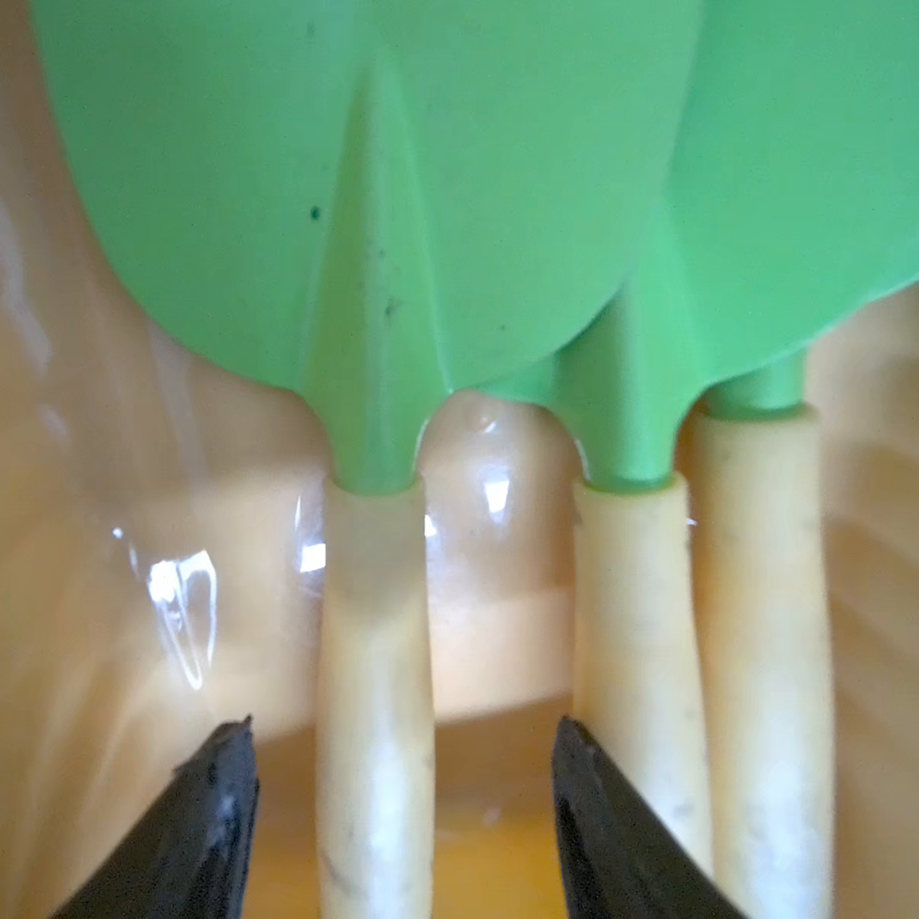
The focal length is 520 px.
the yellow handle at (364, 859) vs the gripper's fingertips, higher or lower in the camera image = lower
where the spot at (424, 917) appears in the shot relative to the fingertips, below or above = below
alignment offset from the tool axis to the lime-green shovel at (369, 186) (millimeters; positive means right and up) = -4, +87
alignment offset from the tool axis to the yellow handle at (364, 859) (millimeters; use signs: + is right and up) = -6, -8
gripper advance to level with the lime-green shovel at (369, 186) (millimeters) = 11
